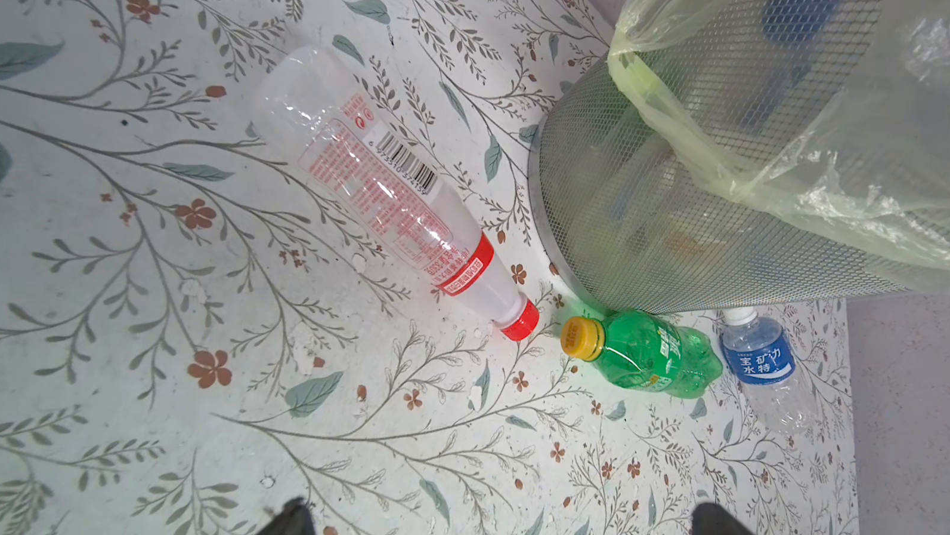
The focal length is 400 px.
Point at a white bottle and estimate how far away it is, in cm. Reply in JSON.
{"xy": [312, 115], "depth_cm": 19.0}
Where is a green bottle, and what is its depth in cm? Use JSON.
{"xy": [650, 354], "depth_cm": 31.1}
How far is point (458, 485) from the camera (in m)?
0.264
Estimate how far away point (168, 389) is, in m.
0.192
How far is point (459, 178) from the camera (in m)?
0.304
